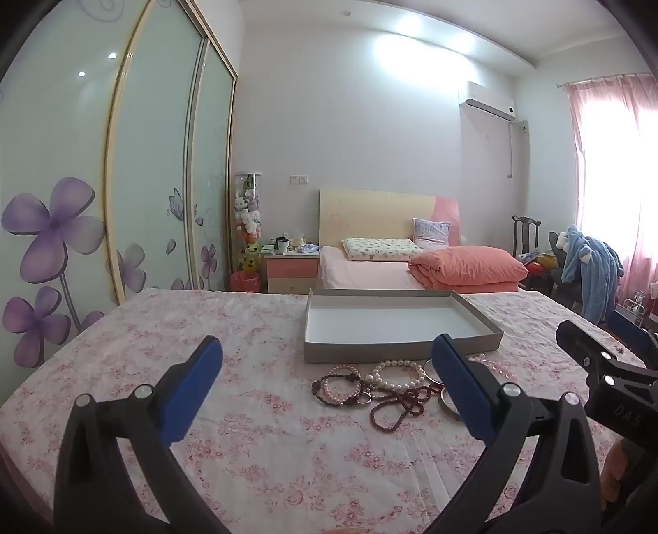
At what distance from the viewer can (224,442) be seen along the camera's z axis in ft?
0.616

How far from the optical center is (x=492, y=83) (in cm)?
204.7

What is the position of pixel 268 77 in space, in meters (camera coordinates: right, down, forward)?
(-0.593, -1.916, 1.949)

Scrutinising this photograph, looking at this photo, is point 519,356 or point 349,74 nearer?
point 519,356

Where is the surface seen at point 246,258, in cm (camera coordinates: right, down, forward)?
(-73.0, -8.9, 219.1)

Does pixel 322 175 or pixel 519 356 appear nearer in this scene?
pixel 519 356

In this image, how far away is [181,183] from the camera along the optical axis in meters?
1.334

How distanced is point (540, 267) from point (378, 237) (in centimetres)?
165.8

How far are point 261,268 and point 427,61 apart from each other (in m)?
2.928

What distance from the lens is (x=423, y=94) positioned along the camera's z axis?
2.100m

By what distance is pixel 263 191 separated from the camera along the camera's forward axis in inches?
89.46

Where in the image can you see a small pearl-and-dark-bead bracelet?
[339,384]

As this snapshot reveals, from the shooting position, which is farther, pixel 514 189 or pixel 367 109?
pixel 514 189

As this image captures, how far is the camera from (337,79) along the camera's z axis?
6.616 feet

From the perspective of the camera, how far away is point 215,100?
5.178 ft

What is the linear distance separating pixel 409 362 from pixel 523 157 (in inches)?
137.90

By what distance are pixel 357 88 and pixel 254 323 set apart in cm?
253.7

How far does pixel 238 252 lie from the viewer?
227.0 cm
